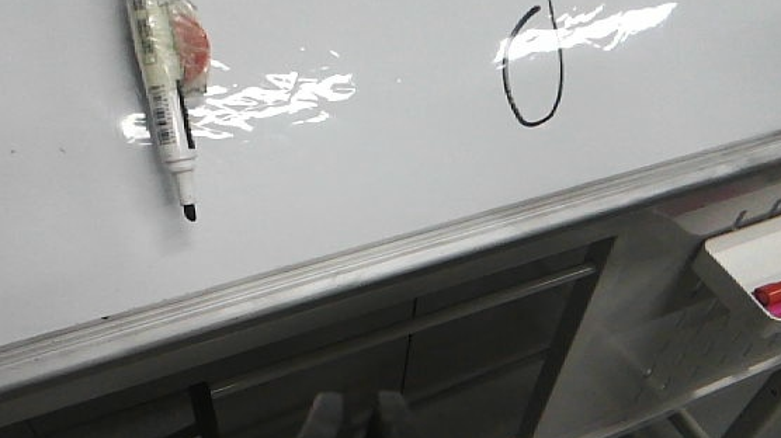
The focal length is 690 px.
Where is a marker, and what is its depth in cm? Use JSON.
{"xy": [155, 68], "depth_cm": 27.5}
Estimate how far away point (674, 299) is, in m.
0.608
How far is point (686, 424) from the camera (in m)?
1.168
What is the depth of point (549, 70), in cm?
36.8
